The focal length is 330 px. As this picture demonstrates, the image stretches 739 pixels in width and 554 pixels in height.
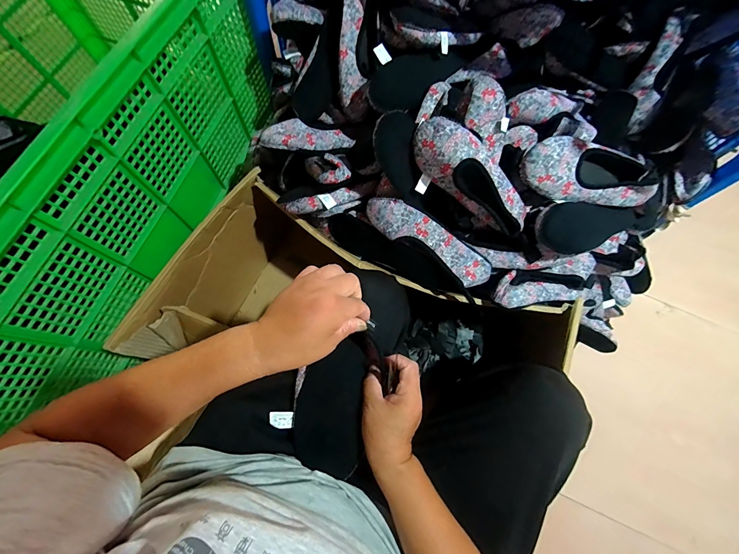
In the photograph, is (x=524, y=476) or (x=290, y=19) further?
(x=290, y=19)

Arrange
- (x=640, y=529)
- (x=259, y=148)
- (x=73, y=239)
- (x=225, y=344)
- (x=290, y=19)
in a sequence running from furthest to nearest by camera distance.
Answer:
(x=640, y=529), (x=259, y=148), (x=290, y=19), (x=73, y=239), (x=225, y=344)

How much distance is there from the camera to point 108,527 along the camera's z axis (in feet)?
0.802

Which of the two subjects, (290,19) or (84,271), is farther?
(290,19)

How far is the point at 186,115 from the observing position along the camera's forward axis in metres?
0.651

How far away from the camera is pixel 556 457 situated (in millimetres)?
392

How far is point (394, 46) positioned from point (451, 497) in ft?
2.521

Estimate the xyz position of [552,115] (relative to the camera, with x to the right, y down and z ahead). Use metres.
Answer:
(0.330, -0.290, 0.591)

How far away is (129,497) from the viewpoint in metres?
0.280

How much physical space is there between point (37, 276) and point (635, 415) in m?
1.398

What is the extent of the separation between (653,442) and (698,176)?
699 millimetres

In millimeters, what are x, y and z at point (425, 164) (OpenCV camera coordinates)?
(93, -188, 547)

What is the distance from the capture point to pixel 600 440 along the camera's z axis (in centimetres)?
100.5

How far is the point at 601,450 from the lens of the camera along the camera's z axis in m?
0.986

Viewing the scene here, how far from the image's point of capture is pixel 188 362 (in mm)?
315

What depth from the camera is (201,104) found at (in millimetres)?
682

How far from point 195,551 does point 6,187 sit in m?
0.468

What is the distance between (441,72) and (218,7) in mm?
446

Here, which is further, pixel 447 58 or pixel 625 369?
pixel 625 369

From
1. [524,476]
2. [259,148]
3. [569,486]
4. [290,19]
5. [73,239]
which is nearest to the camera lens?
[524,476]

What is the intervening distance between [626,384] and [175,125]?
4.460 feet

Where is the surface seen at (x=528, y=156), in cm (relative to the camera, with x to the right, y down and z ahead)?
(28.0, -21.3, 57.8)

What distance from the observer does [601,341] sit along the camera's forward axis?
72.6 cm
